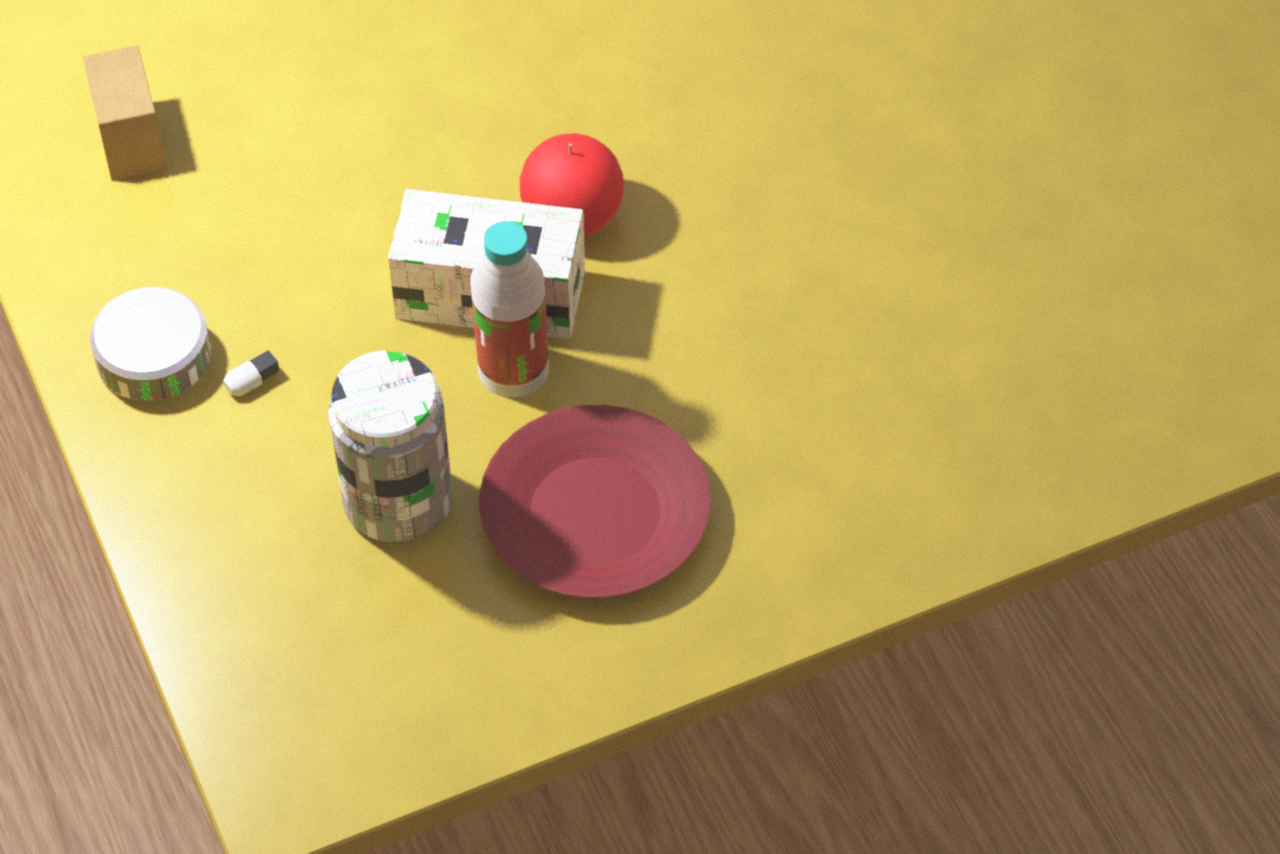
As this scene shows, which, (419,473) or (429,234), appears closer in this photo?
(419,473)

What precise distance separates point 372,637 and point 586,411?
23.2cm

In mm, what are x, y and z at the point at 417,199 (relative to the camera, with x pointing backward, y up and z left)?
(-2164, 168, 164)

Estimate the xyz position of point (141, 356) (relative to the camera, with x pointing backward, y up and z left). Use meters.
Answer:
(-2.129, 0.051, 0.362)

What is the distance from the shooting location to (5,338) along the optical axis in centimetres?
303.4

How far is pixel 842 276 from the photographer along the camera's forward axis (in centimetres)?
221.4

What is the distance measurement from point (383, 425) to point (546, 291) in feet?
0.71

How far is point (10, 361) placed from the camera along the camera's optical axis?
3.02m

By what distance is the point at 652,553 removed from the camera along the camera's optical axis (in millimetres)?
2059

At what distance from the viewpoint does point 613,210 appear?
2.21 metres

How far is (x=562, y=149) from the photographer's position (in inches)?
86.29

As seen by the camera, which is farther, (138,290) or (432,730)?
(138,290)

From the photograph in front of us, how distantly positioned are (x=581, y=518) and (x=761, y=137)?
385 millimetres

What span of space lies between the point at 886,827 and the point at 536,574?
0.78 metres

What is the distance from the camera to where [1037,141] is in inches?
90.18

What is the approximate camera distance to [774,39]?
7.722 ft

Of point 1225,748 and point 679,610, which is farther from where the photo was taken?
point 1225,748
